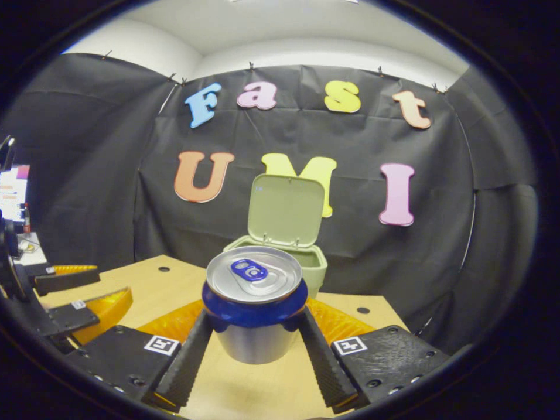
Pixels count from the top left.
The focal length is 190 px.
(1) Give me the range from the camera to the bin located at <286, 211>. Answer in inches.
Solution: 19
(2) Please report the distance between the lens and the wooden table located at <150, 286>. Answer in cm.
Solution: 52
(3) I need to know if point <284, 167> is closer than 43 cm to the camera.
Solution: Nope
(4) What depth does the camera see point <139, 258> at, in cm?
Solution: 85
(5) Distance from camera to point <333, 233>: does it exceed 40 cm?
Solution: Yep
